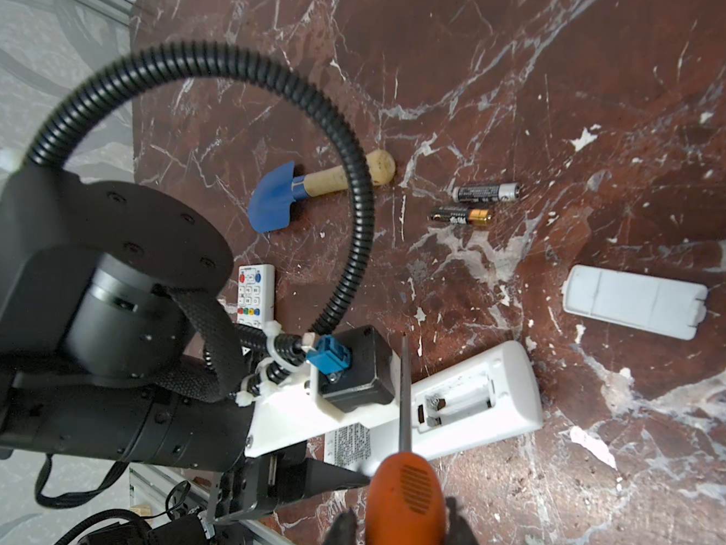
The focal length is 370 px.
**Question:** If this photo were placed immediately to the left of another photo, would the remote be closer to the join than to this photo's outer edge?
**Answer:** Yes.

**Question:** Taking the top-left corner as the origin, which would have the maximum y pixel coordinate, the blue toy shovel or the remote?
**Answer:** The remote.

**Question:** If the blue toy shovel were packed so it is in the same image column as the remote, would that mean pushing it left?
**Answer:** No.

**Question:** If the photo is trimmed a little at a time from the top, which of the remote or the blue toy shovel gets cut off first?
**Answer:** The blue toy shovel.

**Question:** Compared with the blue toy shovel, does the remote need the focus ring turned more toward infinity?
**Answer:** No.

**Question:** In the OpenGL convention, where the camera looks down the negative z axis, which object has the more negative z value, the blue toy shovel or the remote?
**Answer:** The blue toy shovel.

